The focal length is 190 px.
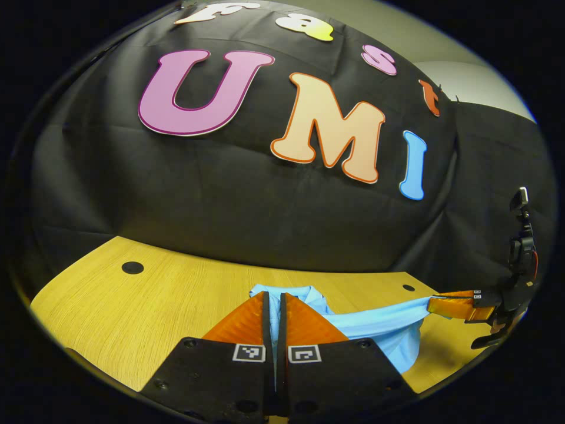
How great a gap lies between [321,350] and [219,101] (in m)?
0.48

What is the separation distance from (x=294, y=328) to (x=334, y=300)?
1.180 feet

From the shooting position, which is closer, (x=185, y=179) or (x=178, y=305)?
(x=178, y=305)

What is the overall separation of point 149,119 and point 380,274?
2.903 feet

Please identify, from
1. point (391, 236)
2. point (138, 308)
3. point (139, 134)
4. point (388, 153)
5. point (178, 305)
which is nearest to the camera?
point (138, 308)

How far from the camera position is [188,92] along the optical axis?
31.4cm

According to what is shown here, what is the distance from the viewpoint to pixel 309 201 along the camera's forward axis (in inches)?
18.46

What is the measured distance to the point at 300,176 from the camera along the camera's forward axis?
44.6 cm

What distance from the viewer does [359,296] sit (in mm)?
412

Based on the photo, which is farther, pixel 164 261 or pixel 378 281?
pixel 378 281

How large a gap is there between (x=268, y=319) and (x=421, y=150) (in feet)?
2.46

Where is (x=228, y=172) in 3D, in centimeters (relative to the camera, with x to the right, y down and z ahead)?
(-12.3, -10.2, 40.5)

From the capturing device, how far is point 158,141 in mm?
340

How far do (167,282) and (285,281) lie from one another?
28.2 cm

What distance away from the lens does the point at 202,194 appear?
40.6 centimetres

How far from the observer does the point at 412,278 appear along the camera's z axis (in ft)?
1.87

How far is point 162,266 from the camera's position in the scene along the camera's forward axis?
0.35m

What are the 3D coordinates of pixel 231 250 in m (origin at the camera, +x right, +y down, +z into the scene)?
(-0.132, 0.112, 0.462)

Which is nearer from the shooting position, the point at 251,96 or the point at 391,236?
the point at 251,96

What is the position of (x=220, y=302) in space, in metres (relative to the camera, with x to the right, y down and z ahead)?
(-0.113, 0.191, 0.298)

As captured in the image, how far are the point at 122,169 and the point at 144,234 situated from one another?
0.665 feet

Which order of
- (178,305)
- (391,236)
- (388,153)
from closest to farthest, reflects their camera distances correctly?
(178,305), (388,153), (391,236)

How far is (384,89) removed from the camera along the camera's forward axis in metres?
0.43
